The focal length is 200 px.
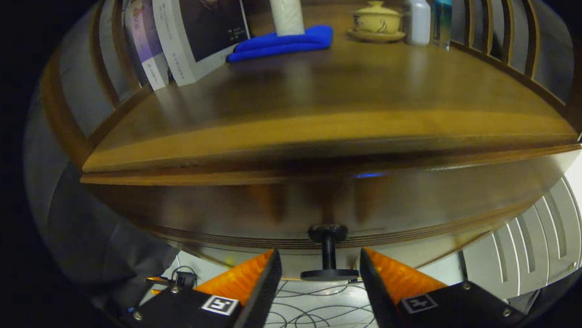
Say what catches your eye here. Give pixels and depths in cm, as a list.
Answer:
- drawer [312, 218]: 11.2 cm

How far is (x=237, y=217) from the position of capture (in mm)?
123

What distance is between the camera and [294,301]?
0.61 m

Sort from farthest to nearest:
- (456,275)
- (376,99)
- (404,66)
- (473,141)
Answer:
(456,275), (404,66), (376,99), (473,141)

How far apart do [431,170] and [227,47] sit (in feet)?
0.99

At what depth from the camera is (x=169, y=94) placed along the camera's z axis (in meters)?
0.20

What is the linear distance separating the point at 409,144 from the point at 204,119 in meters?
0.12

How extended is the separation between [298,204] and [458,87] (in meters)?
0.15

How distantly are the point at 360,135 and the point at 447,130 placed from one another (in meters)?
0.05

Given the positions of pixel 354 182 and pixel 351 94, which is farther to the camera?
pixel 351 94

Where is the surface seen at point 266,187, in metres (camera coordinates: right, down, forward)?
(-0.011, 0.012, 0.094)

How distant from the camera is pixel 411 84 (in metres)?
0.12

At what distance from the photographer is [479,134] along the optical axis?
0.07 m

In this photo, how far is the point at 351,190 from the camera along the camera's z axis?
0.09 metres

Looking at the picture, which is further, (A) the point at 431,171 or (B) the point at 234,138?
(B) the point at 234,138

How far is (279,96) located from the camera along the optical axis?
0.13 m

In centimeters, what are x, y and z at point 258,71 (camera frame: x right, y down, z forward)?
(-3.5, -10.4, 18.1)

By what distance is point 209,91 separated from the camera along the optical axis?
170 mm
